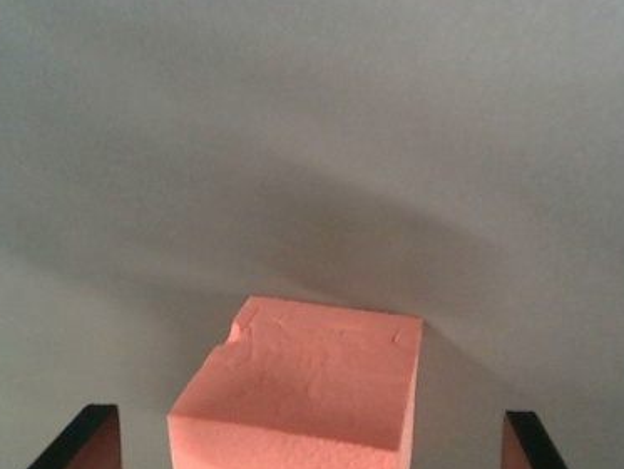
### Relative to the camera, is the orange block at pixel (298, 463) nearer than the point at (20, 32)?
Yep.

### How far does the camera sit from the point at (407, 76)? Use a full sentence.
Seen from the camera, the point at (407, 76) lies at a depth of 17.7 centimeters.

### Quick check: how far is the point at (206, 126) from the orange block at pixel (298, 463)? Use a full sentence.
The estimated distance from the orange block at pixel (298, 463) to the point at (206, 126) is 10.0 centimeters.

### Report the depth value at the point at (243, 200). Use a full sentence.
The distance from the camera to the point at (243, 200) is 20.5 centimeters.

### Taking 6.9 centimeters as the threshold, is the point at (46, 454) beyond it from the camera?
Yep.

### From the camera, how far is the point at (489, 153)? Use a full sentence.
From the lens, the point at (489, 153) is about 18.0 centimeters away.

